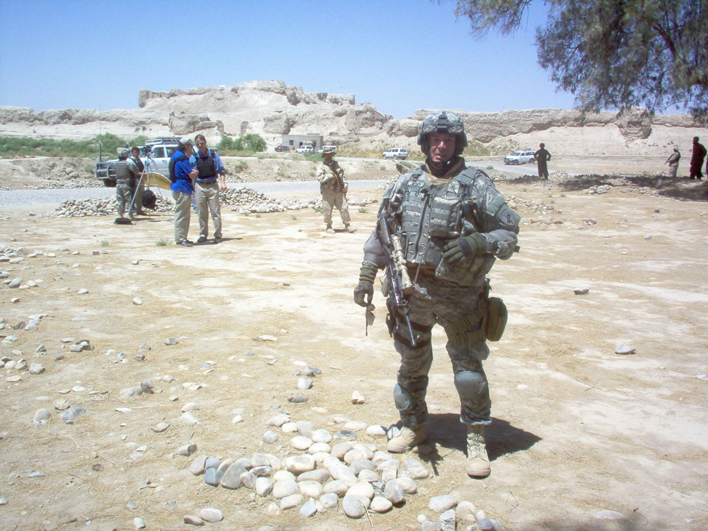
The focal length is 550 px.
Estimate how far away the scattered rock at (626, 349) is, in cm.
492.6
